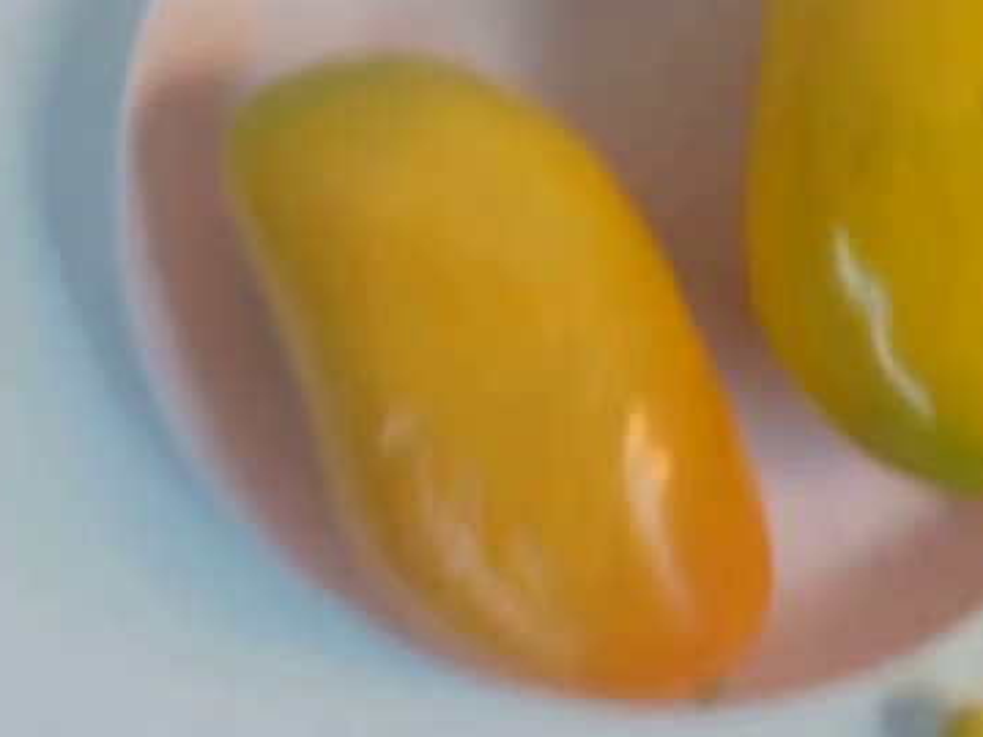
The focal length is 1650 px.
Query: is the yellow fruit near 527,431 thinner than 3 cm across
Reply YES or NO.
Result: NO
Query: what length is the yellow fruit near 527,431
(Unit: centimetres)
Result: 10.7 cm
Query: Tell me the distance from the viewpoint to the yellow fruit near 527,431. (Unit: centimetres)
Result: 25.3 cm
